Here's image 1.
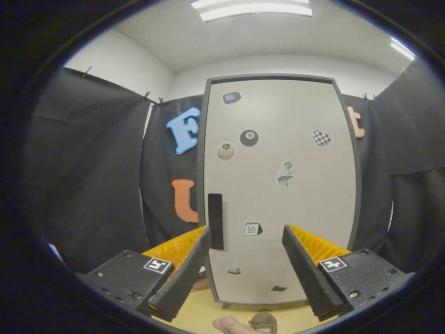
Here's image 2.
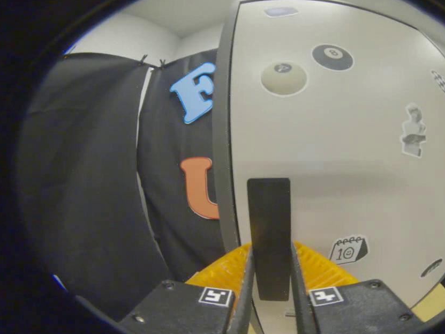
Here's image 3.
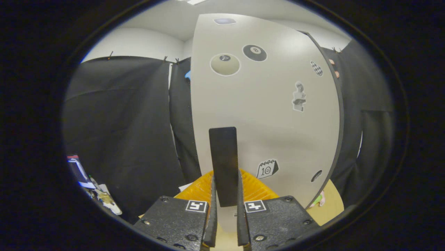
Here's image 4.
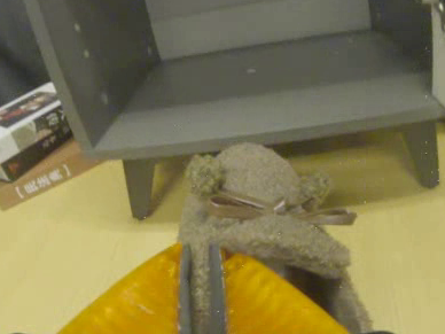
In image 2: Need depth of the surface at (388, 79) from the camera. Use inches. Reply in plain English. Relative to the camera, the surface at (388, 79) sits at a depth of 3.5 inches.
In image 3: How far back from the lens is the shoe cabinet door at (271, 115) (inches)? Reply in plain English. The camera's distance to the shoe cabinet door at (271, 115) comes out to 6.2 inches.
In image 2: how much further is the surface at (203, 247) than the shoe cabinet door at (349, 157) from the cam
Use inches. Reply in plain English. Measured from the camera, the surface at (203, 247) sits behind the shoe cabinet door at (349, 157) by 23.3 inches.
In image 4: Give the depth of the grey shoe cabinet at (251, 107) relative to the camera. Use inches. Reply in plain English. Relative to the camera, the grey shoe cabinet at (251, 107) sits at a depth of 13.1 inches.
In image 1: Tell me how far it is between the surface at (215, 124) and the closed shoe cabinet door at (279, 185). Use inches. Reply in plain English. The estimated distance from the closed shoe cabinet door at (279, 185) to the surface at (215, 124) is 8.5 inches.
